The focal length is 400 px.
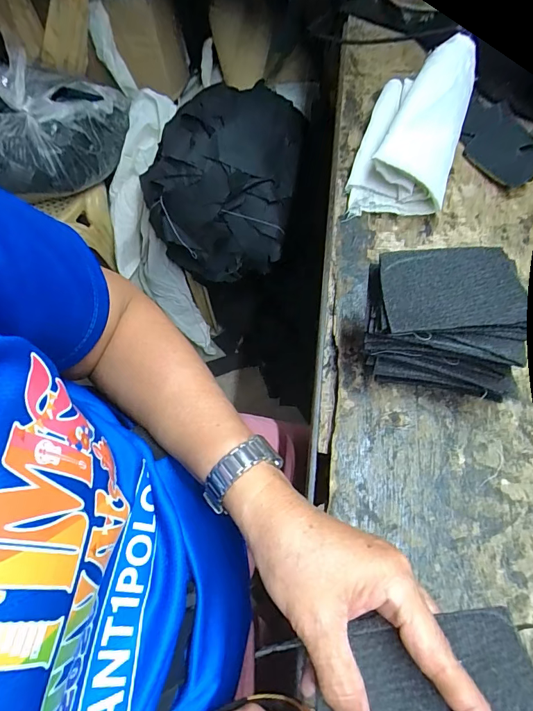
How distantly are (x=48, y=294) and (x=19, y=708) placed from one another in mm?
186

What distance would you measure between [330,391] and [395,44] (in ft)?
1.518

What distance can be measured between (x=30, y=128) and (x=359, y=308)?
2.671 ft

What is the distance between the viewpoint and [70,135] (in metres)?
0.834

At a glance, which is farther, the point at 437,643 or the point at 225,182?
the point at 225,182

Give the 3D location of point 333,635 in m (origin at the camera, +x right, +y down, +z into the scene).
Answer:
(0.033, 0.140, 0.198)

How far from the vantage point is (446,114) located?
424 millimetres

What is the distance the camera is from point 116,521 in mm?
194

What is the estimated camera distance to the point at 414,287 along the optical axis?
0.315 meters

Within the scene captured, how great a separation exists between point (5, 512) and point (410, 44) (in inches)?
25.49

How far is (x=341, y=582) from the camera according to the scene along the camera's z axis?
0.204 meters

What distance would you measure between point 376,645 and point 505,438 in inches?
8.93

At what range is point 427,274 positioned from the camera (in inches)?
12.50

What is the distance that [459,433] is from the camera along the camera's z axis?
1.189ft

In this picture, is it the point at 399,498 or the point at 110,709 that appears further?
the point at 399,498

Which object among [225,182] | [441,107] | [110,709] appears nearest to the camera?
[110,709]

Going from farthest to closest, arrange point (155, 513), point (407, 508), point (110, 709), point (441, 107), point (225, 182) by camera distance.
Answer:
1. point (225, 182)
2. point (441, 107)
3. point (407, 508)
4. point (155, 513)
5. point (110, 709)

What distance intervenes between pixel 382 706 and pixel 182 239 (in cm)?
77.9

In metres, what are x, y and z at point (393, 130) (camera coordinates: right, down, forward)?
(0.133, -0.234, 0.415)

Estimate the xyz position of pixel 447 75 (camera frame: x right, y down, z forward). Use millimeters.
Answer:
(191, -297, 421)

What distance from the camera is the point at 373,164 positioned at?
1.410 ft

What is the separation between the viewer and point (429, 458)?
355mm

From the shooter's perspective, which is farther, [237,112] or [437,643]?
[237,112]
